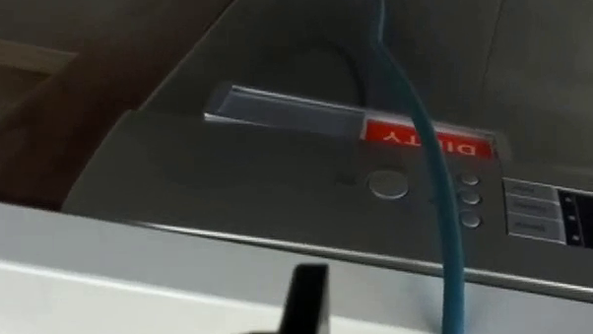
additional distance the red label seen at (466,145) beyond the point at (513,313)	12.3 cm
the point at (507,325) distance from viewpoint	29.1 cm
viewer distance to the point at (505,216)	34.7 cm
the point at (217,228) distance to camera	32.2 cm
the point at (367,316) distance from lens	28.9 cm
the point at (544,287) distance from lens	31.4 cm
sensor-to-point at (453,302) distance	28.3 cm
